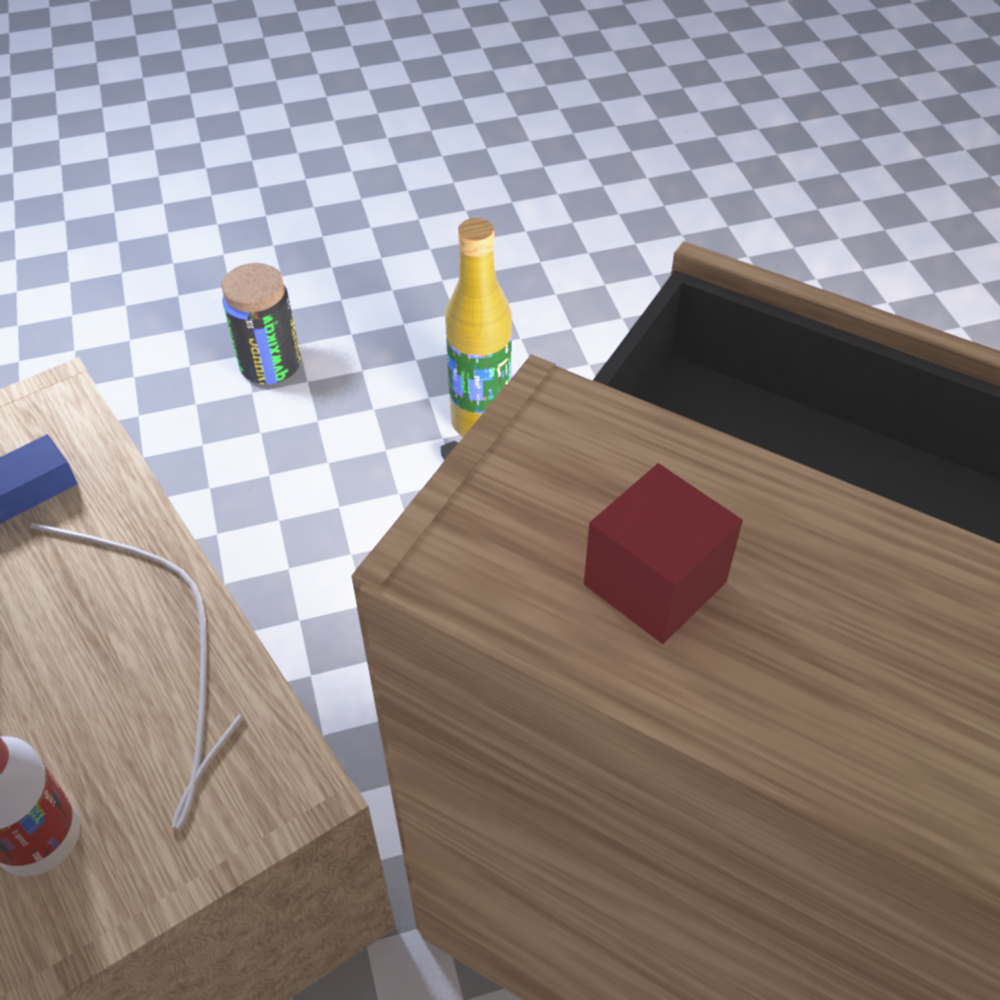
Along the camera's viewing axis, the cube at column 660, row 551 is 43 cm out.
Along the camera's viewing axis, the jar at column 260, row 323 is 109 cm out.
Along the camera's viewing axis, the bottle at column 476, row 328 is 100 cm out.
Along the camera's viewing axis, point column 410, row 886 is 75 cm out.
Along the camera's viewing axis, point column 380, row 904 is 77 cm out.
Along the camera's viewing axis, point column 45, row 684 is 71 cm out.
